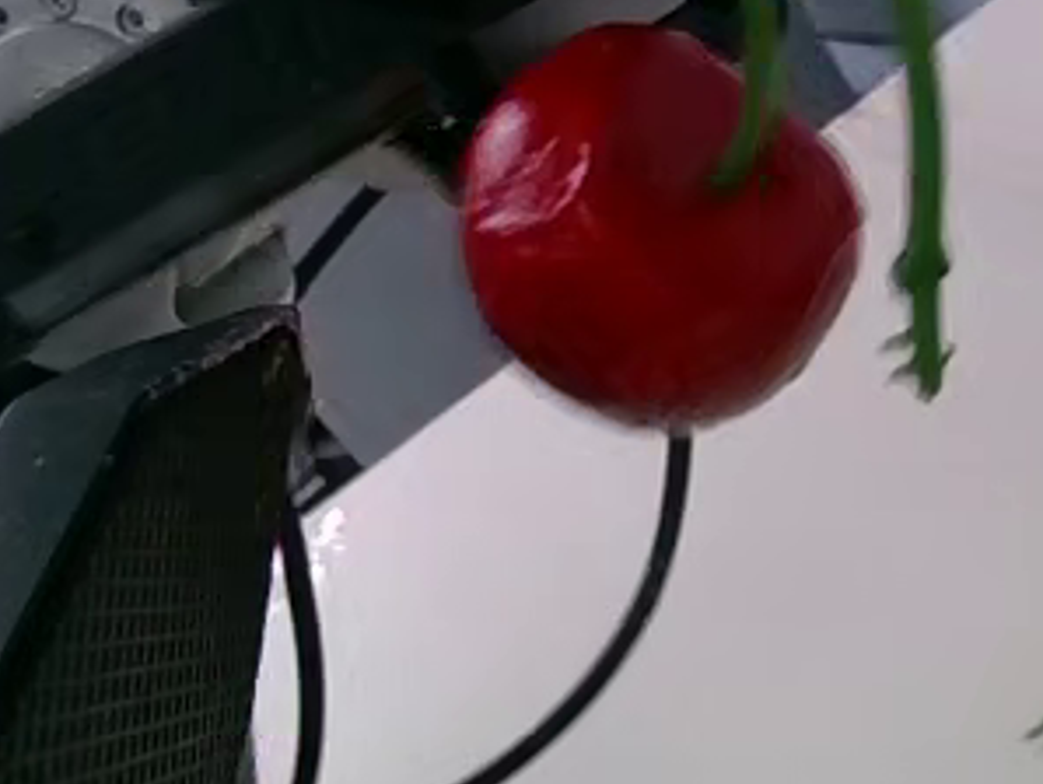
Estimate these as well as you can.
the red cherry camera distance: 8.4 cm
the red cherry width, estimated: 2.6 cm
